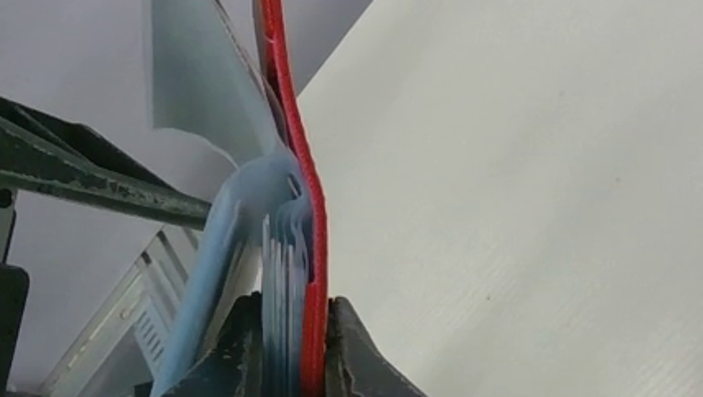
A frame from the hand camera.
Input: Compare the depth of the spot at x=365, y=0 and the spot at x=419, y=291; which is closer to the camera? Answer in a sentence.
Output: Between the spot at x=365, y=0 and the spot at x=419, y=291, the one more in the foreground is the spot at x=419, y=291.
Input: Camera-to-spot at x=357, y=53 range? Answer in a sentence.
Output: Seen from the camera, the spot at x=357, y=53 lies at a depth of 66.3 centimetres.
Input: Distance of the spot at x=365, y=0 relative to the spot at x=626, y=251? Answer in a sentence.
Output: The straight-line distance between the spot at x=626, y=251 and the spot at x=365, y=0 is 38.7 centimetres.
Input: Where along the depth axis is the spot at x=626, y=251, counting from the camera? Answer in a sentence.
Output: The camera sees the spot at x=626, y=251 at a depth of 44.8 centimetres.
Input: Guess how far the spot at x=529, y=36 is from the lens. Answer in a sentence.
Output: The z-distance from the camera to the spot at x=529, y=36 is 55.2 centimetres.
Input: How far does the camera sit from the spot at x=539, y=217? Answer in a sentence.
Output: The z-distance from the camera to the spot at x=539, y=217 is 49.2 centimetres.
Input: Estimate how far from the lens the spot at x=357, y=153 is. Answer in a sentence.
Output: The range from the camera to the spot at x=357, y=153 is 61.7 centimetres.
